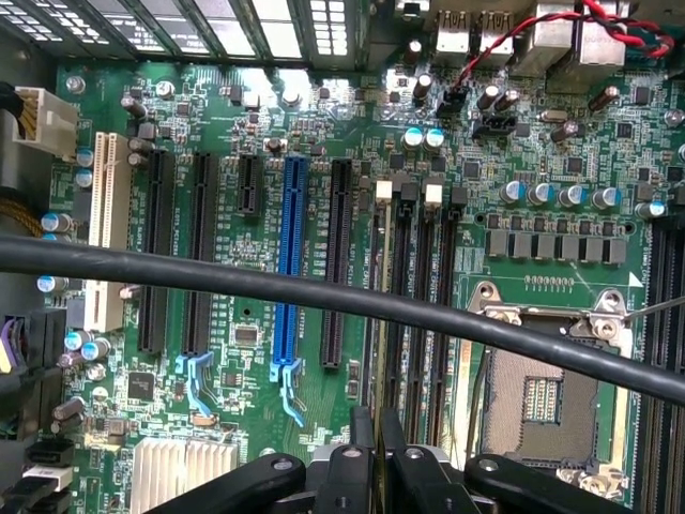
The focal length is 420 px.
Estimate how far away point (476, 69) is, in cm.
19.0
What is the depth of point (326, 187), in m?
0.193
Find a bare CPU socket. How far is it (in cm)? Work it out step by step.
Pixel: (534, 396)
Edges: (487, 405), (594, 414)
Apparent span = √((594 − 487)² + (414 − 405)²) = 107 px
Physical span ≈ 4.9 cm
Depth = focal length × physical span ÷ apparent span = 420 × 4.9 ÷ 107 = 19.2 cm
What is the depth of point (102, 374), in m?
0.194
